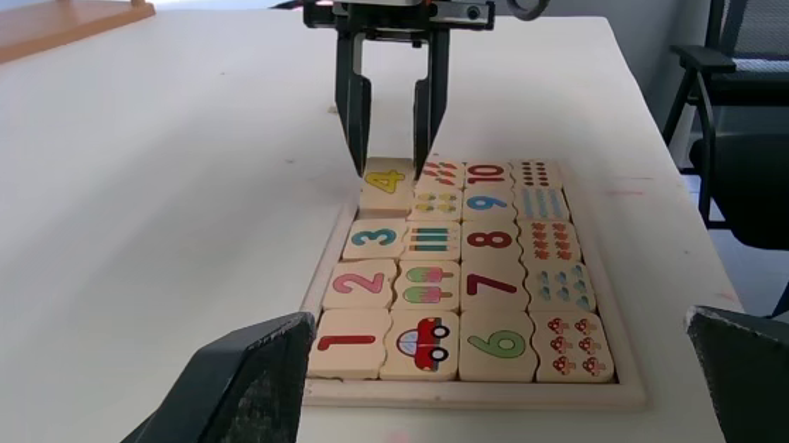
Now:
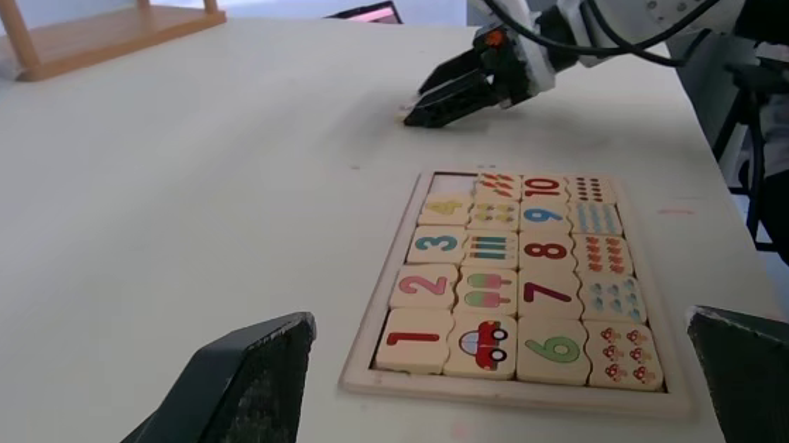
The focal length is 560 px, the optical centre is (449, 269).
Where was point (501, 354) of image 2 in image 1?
[442, 353]
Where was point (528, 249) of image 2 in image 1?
[471, 238]
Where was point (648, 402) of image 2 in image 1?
[599, 395]
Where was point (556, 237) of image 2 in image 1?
[501, 225]
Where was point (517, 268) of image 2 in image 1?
[459, 260]
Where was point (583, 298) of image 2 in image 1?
[529, 288]
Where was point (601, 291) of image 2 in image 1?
[548, 279]
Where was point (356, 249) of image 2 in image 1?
[288, 247]
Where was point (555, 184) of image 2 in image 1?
[499, 169]
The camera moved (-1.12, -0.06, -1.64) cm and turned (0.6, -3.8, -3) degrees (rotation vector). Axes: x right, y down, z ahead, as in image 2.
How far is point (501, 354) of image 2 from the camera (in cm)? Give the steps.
Same point in image 1: (442, 353)
Lens distortion: small
With the camera's turn undone = (442, 353) rotated by (-0.6, 3.8, 3) degrees = (475, 360)
Shift in x = 475 - 501 = -26 px
Pixels from centre = 475 - 449 = 26 px
Depth = (focal length * move right - pixels from centre * move ahead) / shift = (560 * (-1.12) - 26 * (-1.64)) / (-26) = (-627.2 - (-42.64)) / (-26) = -584.56 / (-26) = 22.5 cm
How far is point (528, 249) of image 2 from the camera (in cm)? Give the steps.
Same point in image 1: (471, 238)
Lens distortion: small
With the camera's turn undone = (471, 238) rotated by (-0.6, 3.8, 3) degrees = (510, 246)
Shift in x = 510 - 528 = -18 px
Pixels from centre = 510 - 449 = 61 px
Depth = (focal length * move right - pixels from centre * move ahead) / shift = (560 * (-1.12) - 61 * (-1.64)) / (-18) = (-627.2 - (-100.04)) / (-18) = -527.16 / (-18) = 29.3 cm
